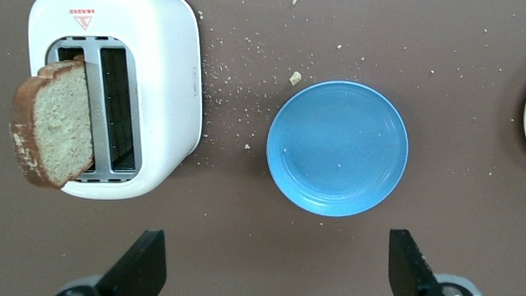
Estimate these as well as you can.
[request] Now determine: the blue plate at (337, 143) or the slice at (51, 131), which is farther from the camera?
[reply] The blue plate sits farther back.
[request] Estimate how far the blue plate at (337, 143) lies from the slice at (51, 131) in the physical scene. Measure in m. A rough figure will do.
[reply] roughly 0.35 m
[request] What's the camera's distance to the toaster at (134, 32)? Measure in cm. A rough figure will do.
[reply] Estimated at 36 cm.
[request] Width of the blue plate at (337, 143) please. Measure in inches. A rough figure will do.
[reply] Just about 8 in.
